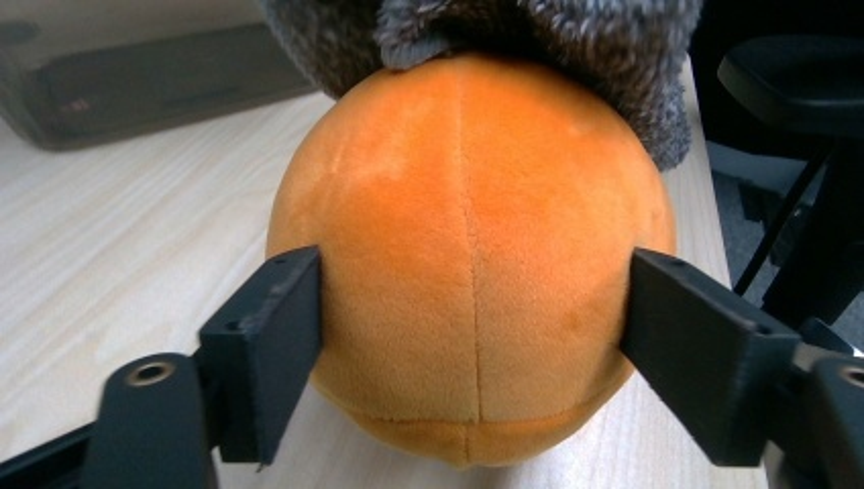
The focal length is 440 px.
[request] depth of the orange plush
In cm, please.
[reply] Estimated at 7.6 centimetres.
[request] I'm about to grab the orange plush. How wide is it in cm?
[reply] 7.5 centimetres or so.
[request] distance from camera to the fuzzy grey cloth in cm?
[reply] Estimated at 9.4 centimetres.
